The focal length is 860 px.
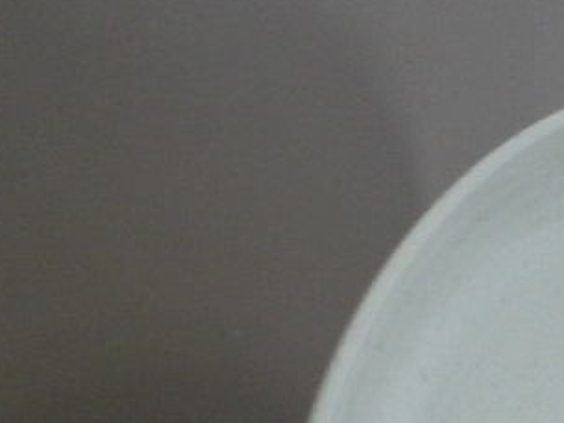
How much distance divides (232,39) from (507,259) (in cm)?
10.7

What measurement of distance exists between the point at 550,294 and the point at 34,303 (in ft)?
0.414

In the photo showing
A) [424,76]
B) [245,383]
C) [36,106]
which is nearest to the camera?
[36,106]

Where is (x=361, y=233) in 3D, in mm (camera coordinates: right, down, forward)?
(25, 7, 277)

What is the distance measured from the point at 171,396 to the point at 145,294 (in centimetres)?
2.9

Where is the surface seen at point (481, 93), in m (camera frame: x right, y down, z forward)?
(0.071, -0.042, 0.309)

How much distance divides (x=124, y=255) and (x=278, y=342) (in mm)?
55

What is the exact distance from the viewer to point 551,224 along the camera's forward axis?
0.204 m

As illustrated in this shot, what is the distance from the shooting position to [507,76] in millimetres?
316

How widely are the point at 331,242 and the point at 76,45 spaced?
99 mm

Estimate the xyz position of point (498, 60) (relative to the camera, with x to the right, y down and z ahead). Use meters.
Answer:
(0.078, -0.055, 0.314)

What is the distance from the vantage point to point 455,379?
0.639 ft

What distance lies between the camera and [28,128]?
22.2 cm

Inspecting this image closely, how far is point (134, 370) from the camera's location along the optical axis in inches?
9.18

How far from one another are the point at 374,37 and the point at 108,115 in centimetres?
9.8

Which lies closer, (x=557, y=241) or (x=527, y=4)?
(x=557, y=241)

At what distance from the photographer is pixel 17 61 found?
221 mm

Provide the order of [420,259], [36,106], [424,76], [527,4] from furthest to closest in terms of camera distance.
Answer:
1. [527,4]
2. [424,76]
3. [36,106]
4. [420,259]

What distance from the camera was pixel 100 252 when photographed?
0.756 feet

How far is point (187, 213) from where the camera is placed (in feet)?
0.804

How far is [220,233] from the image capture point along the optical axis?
25.0cm

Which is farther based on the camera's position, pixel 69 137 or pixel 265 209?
pixel 265 209

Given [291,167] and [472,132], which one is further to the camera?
[472,132]
